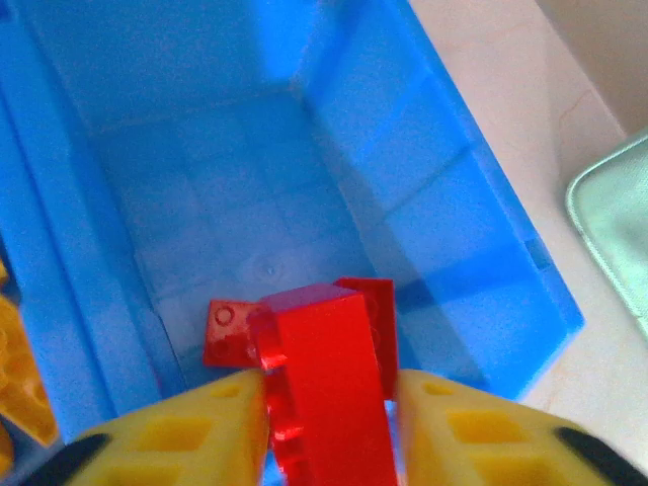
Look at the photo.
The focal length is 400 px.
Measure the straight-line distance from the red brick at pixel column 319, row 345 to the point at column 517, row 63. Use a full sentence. The vector from the red brick at pixel column 319, row 345 to the point at column 517, row 63 has a length of 36.1 cm.
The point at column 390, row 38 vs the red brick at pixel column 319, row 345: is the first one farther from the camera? Yep.
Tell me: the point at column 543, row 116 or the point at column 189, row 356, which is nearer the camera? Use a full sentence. Comparing how far the point at column 543, row 116 and the point at column 189, row 356 are from the camera, the nearer is the point at column 189, row 356.
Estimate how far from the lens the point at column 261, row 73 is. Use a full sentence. The point at column 261, row 73 is at a depth of 23.7 cm.
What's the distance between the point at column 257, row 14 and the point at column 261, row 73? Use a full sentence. As the crow flies, the point at column 257, row 14 to the point at column 261, row 73 is 3.9 cm.
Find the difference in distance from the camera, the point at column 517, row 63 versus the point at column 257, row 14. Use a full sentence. The depth gap between the point at column 257, row 14 and the farther point at column 517, row 63 is 14.5 cm.
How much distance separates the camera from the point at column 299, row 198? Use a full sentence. The point at column 299, row 198 lies at roughly 24.2 cm from the camera.
